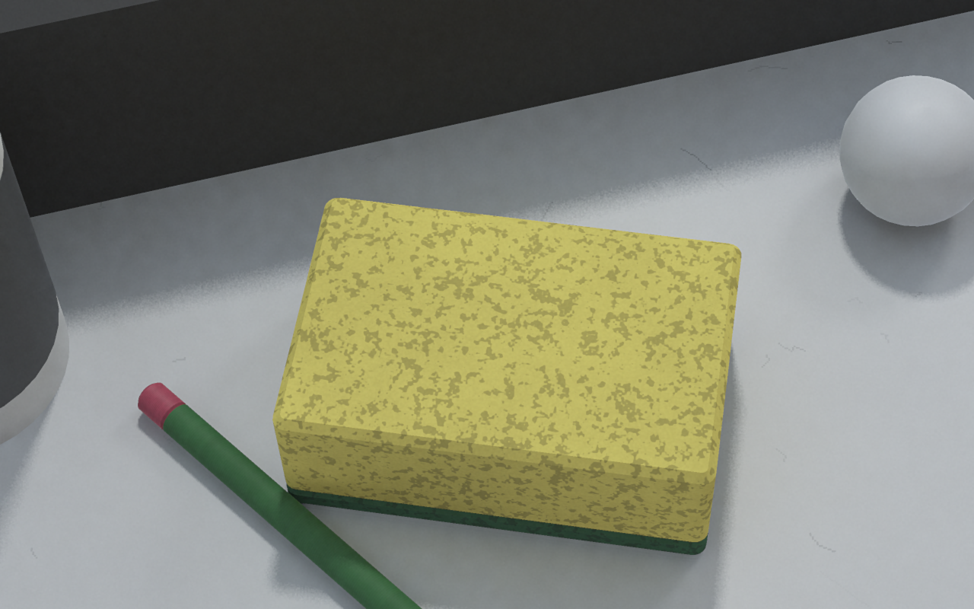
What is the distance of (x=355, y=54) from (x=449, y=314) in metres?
0.086

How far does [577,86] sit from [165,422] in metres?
0.152

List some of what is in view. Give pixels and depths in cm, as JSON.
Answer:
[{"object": "sponge", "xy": [510, 374], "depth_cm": 51.2}]

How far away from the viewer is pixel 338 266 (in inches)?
20.86

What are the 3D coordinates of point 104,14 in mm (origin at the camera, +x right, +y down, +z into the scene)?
(-95, -72, 531)

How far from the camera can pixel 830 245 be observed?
578mm

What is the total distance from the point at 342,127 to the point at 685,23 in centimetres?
9.9

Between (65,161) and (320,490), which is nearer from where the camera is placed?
(320,490)

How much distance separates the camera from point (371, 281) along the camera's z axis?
527 mm

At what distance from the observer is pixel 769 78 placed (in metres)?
0.609

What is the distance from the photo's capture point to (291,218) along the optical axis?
23.10 inches

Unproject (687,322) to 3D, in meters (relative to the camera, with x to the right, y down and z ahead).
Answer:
(0.048, 0.004, 0.519)

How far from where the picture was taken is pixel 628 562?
1.731ft

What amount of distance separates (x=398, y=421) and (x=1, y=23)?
0.140m

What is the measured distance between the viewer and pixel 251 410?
554 mm

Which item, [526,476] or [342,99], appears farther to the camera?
[342,99]

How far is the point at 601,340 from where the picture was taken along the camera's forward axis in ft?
1.694

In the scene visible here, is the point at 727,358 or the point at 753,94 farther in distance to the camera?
the point at 753,94
